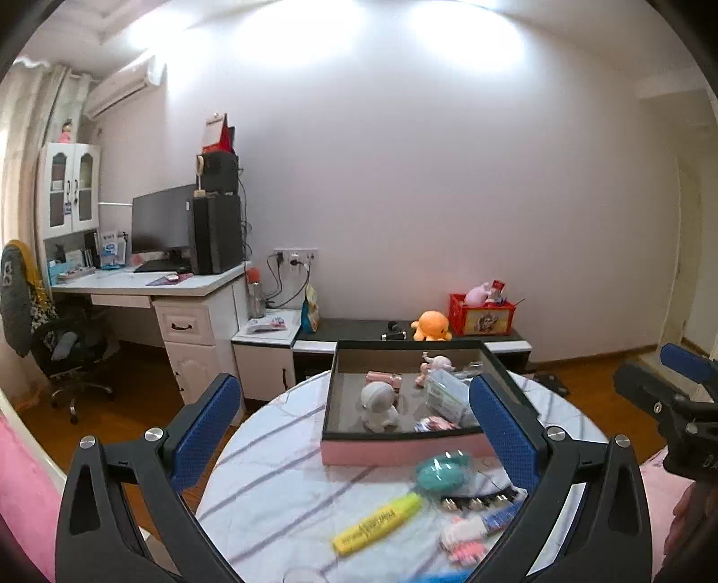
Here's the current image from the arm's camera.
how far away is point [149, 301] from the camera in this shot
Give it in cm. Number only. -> 97.6
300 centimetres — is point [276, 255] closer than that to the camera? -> Yep.
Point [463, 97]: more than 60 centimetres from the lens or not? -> Yep.
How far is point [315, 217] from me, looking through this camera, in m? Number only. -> 1.401
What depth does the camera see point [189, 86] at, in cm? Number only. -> 116.8
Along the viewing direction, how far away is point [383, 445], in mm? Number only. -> 277
